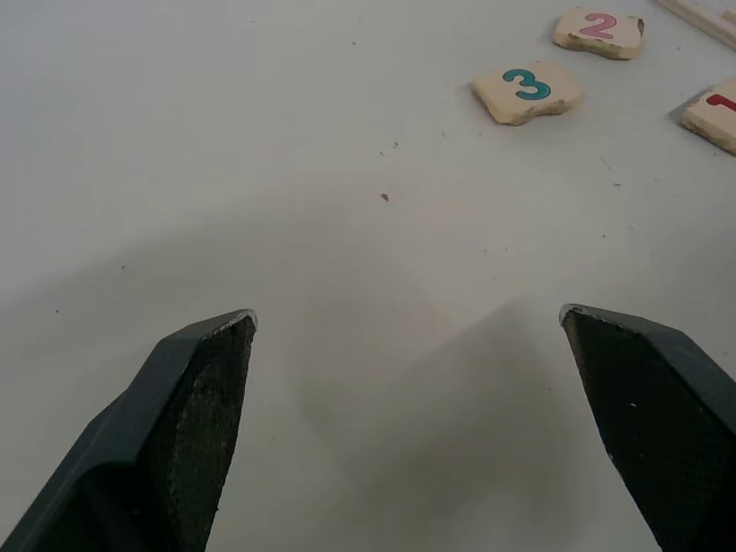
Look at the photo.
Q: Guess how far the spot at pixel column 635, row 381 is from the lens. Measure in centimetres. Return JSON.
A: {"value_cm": 7.5}
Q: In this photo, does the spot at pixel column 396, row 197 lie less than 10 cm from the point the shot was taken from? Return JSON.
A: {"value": false}
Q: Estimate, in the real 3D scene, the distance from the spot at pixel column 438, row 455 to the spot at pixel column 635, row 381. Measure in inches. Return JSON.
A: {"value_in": 1.7}
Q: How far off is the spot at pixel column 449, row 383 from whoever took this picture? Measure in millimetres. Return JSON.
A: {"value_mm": 108}
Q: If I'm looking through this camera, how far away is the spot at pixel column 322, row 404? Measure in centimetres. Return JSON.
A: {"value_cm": 10.5}
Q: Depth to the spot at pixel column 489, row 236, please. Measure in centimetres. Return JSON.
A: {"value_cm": 13.4}
